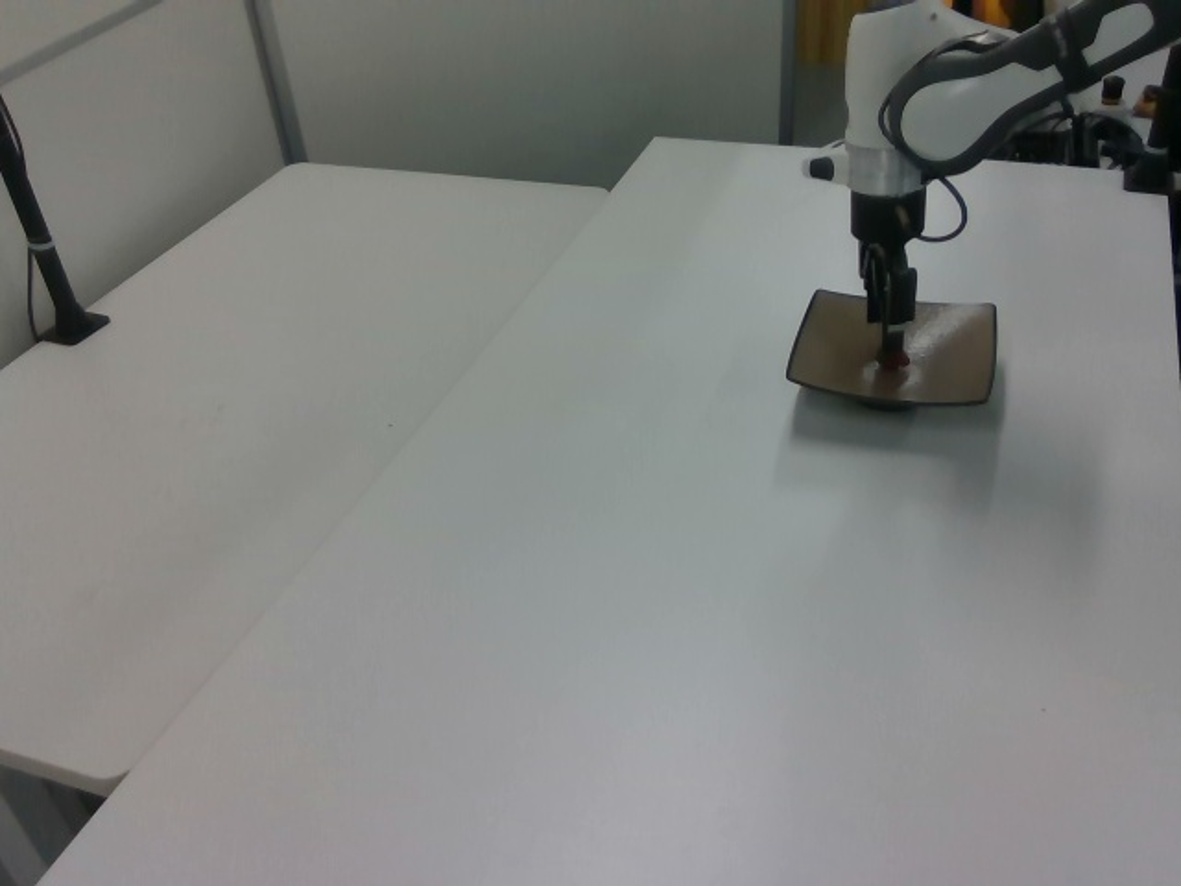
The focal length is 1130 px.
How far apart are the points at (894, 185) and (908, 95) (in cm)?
14.4
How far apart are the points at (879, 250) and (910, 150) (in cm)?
19.6
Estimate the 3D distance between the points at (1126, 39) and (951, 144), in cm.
15.2
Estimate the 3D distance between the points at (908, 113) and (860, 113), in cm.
12.2
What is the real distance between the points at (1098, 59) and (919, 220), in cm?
27.3
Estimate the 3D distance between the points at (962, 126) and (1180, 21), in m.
0.17
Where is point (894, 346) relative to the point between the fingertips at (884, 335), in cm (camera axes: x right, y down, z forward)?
-0.1, 1.6, -4.1
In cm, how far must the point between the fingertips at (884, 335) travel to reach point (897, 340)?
4.4
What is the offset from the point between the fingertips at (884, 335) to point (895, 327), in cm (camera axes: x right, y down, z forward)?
-0.1, -0.3, -4.8
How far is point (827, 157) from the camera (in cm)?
115.4
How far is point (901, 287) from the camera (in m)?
1.15
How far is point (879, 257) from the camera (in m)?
1.19
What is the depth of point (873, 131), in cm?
109.5
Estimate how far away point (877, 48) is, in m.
1.05
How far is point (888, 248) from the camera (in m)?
1.16
